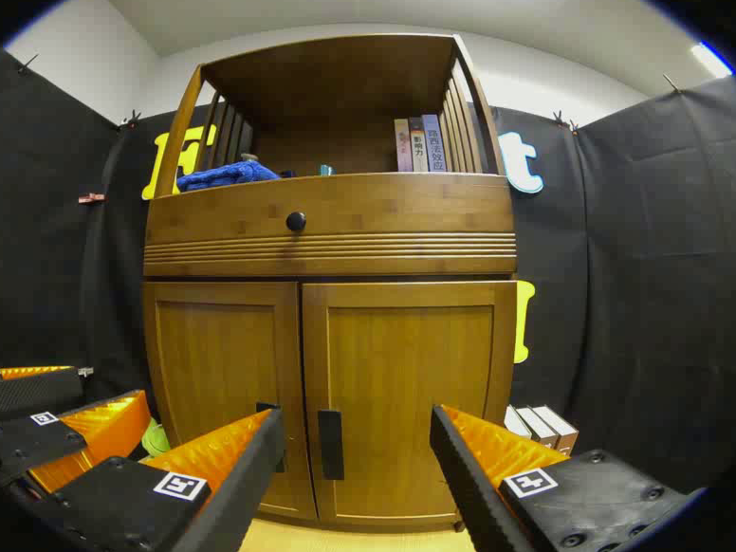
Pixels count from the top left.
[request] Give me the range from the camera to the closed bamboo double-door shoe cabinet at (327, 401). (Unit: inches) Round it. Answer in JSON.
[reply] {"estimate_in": 14}
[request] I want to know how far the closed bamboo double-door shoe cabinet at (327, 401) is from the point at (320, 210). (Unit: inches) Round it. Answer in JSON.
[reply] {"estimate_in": 11}
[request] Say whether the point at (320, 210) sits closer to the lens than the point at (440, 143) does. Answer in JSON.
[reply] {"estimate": true}
